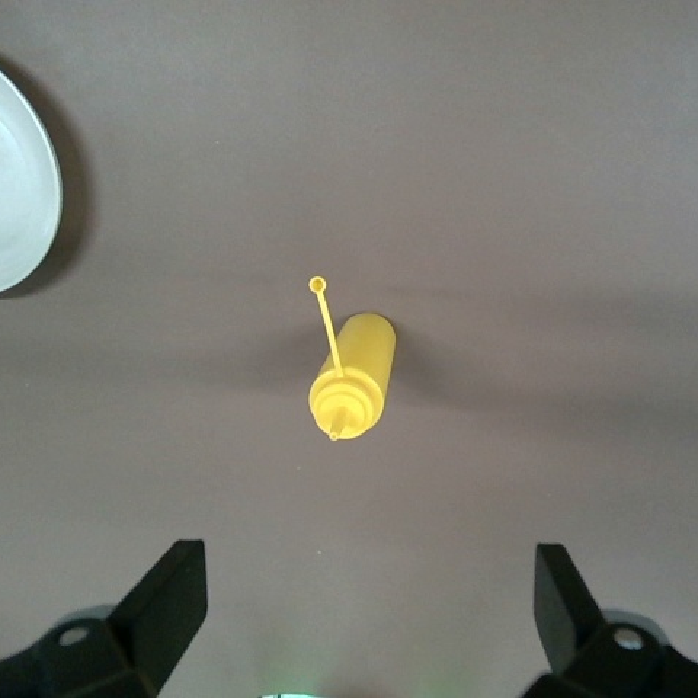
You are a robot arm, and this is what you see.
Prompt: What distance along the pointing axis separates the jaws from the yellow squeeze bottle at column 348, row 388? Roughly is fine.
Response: 185 millimeters

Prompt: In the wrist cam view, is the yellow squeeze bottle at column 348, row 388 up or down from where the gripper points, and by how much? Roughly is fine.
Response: up: 16 millimeters

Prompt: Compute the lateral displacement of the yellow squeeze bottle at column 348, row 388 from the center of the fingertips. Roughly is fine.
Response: left: 27 millimeters

